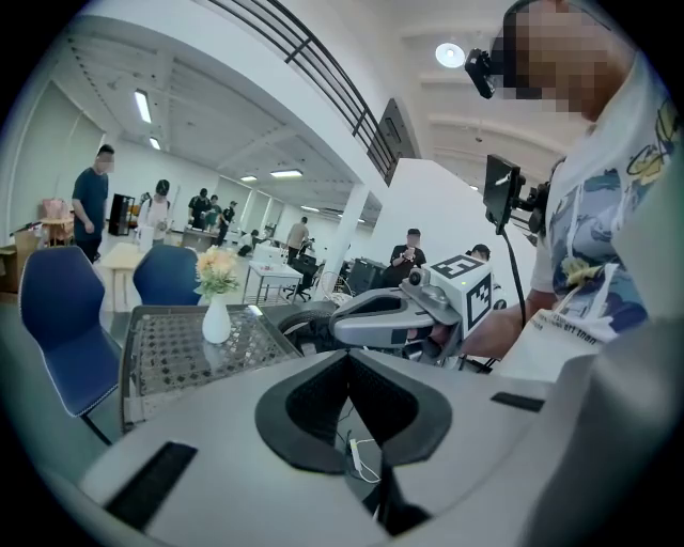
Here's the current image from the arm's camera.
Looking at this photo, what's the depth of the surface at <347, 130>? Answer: Roughly 1.98 m
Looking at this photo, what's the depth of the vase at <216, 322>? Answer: Roughly 0.47 m
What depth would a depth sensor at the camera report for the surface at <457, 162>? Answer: Roughly 4.49 m
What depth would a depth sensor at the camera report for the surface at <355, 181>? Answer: Roughly 2.83 m
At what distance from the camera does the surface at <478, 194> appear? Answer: Roughly 2.56 m
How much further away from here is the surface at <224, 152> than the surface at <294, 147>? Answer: Roughly 0.59 m
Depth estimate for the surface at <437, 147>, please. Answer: Roughly 4.41 m
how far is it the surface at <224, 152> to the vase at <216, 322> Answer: Roughly 5.14 m
